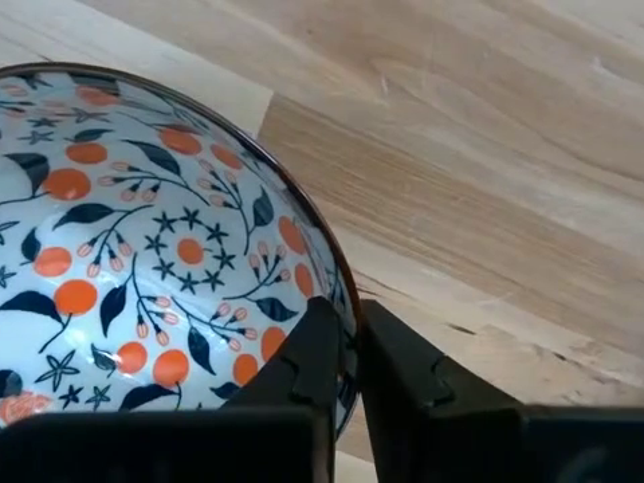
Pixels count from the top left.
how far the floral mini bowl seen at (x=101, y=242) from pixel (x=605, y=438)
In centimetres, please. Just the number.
13.9
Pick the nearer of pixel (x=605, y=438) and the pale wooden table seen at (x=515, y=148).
pixel (x=605, y=438)
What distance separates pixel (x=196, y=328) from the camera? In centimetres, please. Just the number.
14.4
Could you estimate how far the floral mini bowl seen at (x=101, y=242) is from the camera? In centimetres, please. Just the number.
13.7
